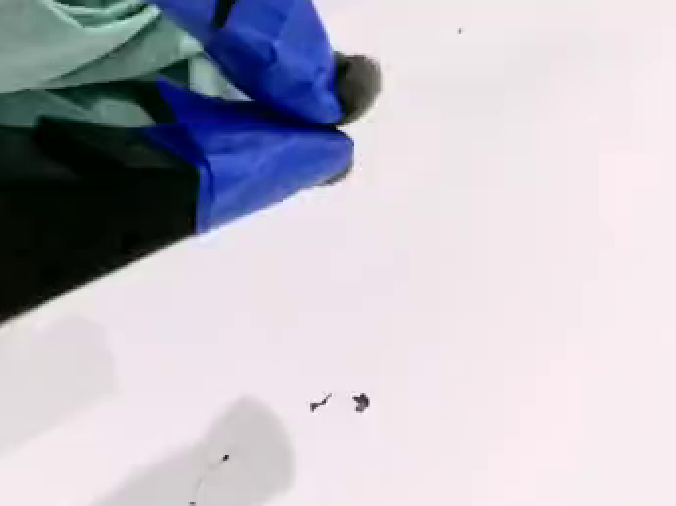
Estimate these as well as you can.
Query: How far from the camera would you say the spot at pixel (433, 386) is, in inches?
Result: 5.9 in.
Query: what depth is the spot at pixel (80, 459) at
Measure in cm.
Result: 14.3 cm.
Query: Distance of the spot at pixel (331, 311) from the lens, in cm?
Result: 16.0 cm.
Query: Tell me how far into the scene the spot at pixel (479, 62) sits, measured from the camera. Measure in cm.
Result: 21.1 cm.
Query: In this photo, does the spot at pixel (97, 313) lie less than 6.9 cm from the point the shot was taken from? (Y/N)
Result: N.
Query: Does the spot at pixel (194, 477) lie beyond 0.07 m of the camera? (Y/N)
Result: Y.
